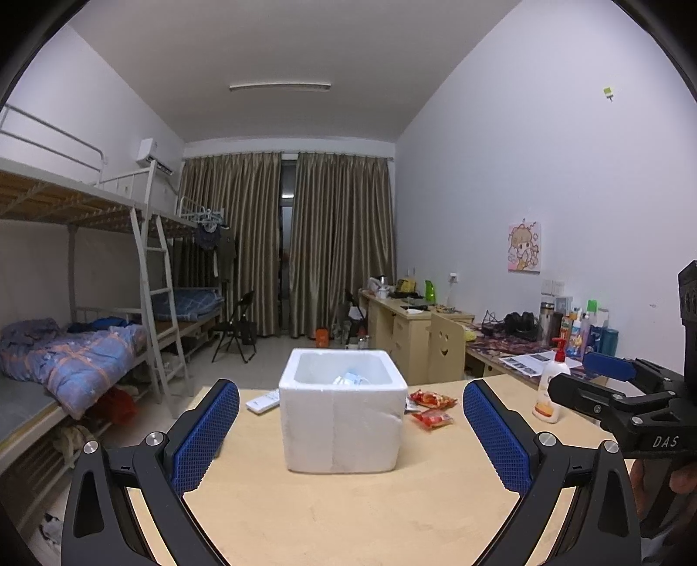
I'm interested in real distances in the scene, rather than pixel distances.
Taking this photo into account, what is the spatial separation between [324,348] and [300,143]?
3.026 metres

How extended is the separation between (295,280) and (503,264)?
2.779m

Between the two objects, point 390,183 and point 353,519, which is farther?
point 390,183

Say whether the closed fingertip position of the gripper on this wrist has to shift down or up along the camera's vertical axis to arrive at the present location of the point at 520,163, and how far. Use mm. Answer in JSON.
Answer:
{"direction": "up", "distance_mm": 920}

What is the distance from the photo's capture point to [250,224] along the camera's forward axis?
11.541ft

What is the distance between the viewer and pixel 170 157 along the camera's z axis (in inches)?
110.86

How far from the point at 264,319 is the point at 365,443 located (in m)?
3.568

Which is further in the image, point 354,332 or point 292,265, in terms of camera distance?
point 292,265

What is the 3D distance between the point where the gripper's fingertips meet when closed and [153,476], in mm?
100

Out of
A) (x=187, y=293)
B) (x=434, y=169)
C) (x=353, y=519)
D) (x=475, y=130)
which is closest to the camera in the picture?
(x=353, y=519)

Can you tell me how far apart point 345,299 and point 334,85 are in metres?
2.766

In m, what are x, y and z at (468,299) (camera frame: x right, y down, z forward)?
(0.955, -0.024, 2.019)

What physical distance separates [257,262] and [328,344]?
1518mm

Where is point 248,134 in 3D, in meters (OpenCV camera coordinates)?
(-1.563, -2.586, 3.322)

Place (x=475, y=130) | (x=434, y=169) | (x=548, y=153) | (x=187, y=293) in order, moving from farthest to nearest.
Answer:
(x=187, y=293) > (x=434, y=169) > (x=475, y=130) > (x=548, y=153)

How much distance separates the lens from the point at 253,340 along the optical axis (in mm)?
3233

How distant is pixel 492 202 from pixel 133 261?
143.53 inches

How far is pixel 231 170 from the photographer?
3.358 metres

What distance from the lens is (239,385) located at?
2173 mm

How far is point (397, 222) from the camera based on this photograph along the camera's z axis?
3789 millimetres

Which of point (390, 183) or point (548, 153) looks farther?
point (390, 183)

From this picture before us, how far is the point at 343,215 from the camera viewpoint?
12.143ft

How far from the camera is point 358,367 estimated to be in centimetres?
49.6

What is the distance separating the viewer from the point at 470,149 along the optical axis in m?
1.814

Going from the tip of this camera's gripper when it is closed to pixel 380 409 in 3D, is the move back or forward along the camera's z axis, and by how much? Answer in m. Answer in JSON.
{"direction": "forward", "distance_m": 0.217}

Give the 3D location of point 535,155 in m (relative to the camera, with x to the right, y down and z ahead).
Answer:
(1.108, -0.880, 1.135)

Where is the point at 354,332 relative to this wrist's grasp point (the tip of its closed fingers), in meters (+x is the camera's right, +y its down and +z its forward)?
(0.053, 0.336, 3.212)
